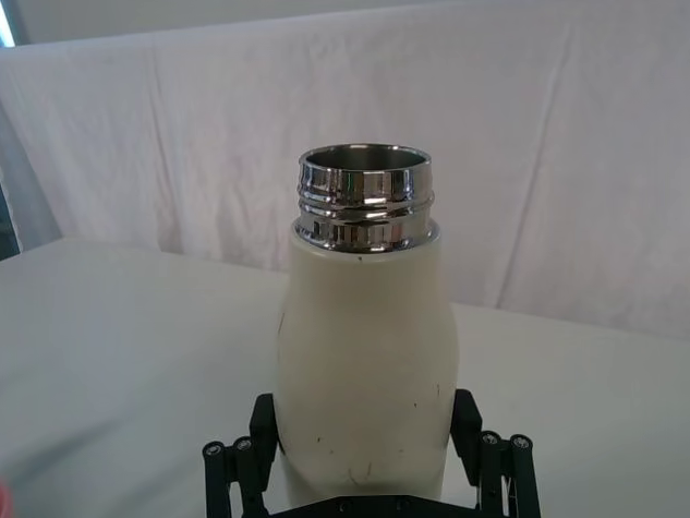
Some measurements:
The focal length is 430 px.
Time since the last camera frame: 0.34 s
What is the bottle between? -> The two black gripper fingers
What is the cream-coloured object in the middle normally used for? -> It is used for holding drinks.
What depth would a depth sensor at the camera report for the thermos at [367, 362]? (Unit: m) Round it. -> Relative to the camera, the thermos at [367, 362] sits at a depth of 0.13 m.
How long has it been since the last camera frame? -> 0.34 s
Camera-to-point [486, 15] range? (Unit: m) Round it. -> The depth of point [486, 15] is 0.42 m.
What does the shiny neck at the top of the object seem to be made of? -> Polished metal
